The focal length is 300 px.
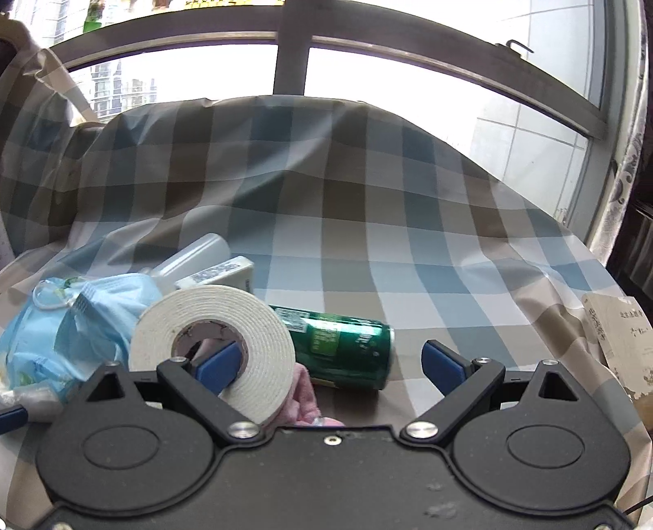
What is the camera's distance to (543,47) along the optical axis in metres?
0.585

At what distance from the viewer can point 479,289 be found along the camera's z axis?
36.6 centimetres

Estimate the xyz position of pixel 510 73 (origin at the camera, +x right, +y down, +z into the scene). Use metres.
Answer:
(0.467, -0.515, 0.584)

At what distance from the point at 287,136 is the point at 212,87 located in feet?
1.192

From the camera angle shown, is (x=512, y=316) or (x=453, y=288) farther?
(x=453, y=288)

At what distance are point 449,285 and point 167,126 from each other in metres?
0.468

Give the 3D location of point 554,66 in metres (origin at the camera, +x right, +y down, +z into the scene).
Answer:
(0.705, -0.648, 0.616)

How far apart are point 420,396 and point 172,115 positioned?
0.492 m

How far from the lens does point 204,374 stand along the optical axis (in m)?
0.094

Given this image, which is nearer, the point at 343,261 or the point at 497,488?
the point at 497,488

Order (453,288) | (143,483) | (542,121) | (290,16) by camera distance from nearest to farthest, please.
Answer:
(143,483) → (453,288) → (290,16) → (542,121)

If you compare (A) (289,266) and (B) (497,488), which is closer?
(B) (497,488)

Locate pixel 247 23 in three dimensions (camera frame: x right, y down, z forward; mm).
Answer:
(-181, -504, 458)

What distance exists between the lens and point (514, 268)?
1.253 ft

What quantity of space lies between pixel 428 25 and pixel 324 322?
703mm

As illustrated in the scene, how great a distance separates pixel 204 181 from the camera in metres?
0.400

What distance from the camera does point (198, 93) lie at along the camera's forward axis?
0.587 meters

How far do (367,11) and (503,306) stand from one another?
2.095ft

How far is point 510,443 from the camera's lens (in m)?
0.046

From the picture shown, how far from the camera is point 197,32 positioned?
1.476 feet

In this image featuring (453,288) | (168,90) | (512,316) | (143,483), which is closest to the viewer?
(143,483)

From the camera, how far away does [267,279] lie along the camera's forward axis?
342mm

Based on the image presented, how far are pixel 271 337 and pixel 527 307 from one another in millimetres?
336
